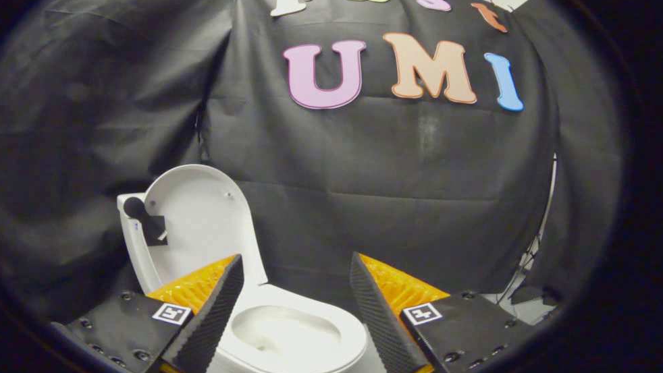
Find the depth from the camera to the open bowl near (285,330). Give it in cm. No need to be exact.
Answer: Looks like 42 centimetres.
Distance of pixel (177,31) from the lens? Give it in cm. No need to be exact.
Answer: Somewhere near 48 centimetres.
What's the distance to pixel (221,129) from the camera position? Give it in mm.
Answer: 769 millimetres.
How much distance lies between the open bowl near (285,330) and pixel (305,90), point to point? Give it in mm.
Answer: approx 839 millimetres
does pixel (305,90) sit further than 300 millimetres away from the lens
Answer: yes
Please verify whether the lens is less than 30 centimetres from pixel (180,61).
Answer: no
